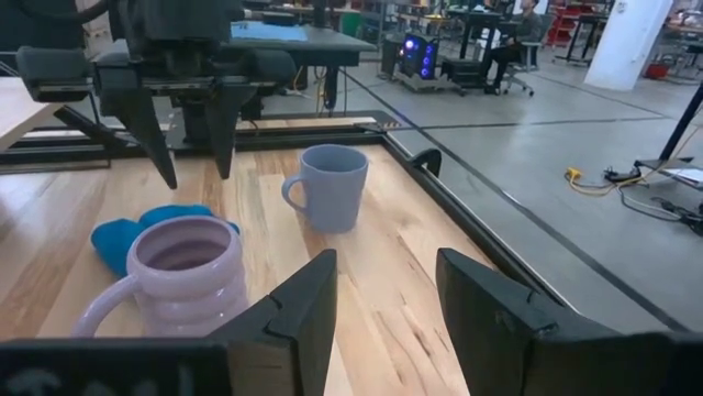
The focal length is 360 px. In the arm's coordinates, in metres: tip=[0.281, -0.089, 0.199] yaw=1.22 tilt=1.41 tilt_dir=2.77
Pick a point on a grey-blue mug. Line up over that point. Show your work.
Grey-blue mug: at (330, 187)
Going straight down, the gripper lands: below the image
Error right in the image ≈ -0.023 m
Error up in the image ≈ 0.306 m
Image right, in the arm's axes = (cos(yaw), sin(yaw)) = (cos(1.22), sin(1.22)) = (0.344, 0.939)
Image up, in the arm's axes = (-sin(yaw), cos(yaw)) = (-0.939, 0.344)
Move = error right × image right + error up × image up = -0.023 × (0.344, 0.939) + 0.306 × (-0.939, 0.344) = (-0.295, 0.084) m
New position = tip + move = (0.281, -0.089) + (-0.295, 0.084) = (-0.014, -0.005) m
Length of the move = √((-0.295)² + 0.084²) = 0.307 m
Lined up to begin with (within 0.02 m)? 0.307 ≥ 0.02, so no
